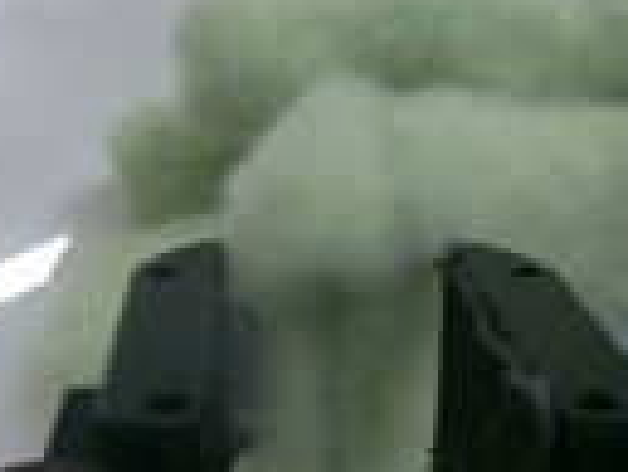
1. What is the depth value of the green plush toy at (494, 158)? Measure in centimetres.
10.0
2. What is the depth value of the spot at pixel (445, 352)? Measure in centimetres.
9.0
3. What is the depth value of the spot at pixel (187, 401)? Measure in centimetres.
7.3
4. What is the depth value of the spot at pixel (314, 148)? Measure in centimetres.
9.5
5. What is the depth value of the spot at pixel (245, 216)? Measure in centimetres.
9.6
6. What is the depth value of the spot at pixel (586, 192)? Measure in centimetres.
10.2
